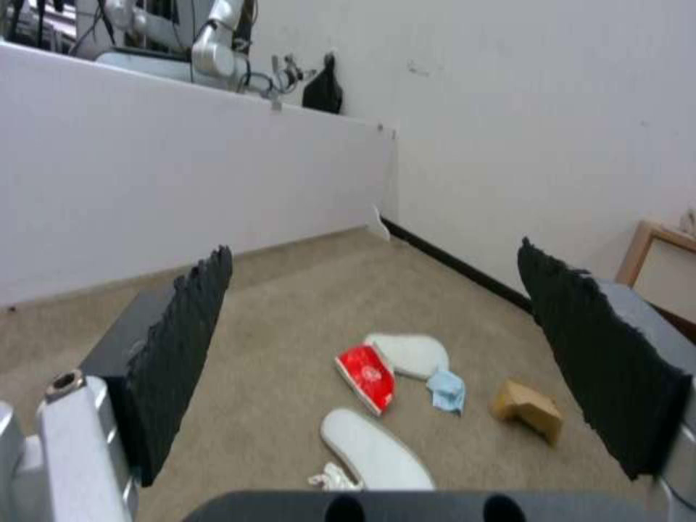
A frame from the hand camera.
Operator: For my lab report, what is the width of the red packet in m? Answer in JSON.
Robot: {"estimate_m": 0.099}
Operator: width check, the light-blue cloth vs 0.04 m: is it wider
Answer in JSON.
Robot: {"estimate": true}
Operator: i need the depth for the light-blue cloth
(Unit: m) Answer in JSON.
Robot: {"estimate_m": 0.917}
